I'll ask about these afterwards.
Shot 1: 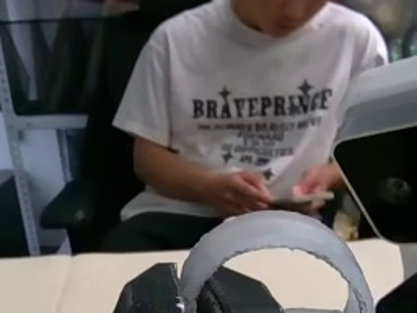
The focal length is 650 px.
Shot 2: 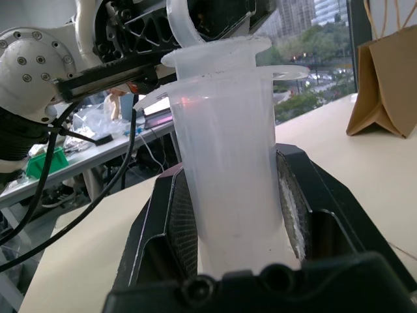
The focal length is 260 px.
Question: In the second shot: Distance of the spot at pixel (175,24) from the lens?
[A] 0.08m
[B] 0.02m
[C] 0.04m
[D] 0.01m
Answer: A

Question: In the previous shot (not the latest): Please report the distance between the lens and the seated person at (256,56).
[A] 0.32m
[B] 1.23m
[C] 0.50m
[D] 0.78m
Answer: B

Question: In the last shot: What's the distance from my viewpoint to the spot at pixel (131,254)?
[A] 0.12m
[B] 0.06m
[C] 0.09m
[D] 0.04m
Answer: B

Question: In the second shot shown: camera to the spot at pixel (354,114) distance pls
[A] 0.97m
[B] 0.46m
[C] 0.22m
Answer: B

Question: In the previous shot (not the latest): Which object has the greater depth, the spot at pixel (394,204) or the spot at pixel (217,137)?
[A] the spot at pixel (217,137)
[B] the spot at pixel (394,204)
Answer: A

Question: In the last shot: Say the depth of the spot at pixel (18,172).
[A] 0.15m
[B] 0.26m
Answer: B

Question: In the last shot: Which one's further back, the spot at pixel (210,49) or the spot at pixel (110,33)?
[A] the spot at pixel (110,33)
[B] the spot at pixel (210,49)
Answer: A

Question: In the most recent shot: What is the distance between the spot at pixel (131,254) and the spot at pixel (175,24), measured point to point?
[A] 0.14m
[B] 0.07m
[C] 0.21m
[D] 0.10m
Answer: B

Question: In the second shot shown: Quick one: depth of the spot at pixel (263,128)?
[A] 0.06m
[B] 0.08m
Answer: B

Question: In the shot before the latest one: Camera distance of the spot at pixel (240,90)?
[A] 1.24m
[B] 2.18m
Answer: A

